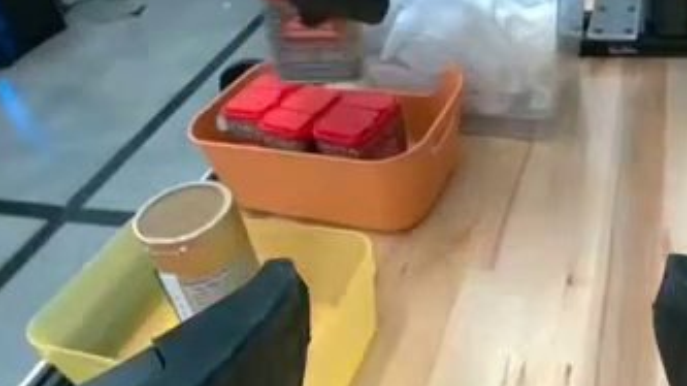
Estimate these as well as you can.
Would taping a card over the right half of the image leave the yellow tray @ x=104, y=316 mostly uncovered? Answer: yes
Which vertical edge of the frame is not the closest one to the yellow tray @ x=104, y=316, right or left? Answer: right
